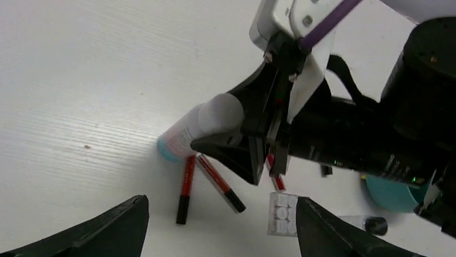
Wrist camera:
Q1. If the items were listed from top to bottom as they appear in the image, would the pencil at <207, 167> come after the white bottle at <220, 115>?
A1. yes

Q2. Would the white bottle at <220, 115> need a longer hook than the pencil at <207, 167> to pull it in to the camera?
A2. no

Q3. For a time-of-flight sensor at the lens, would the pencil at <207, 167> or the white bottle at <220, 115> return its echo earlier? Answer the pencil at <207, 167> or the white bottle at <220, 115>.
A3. the white bottle

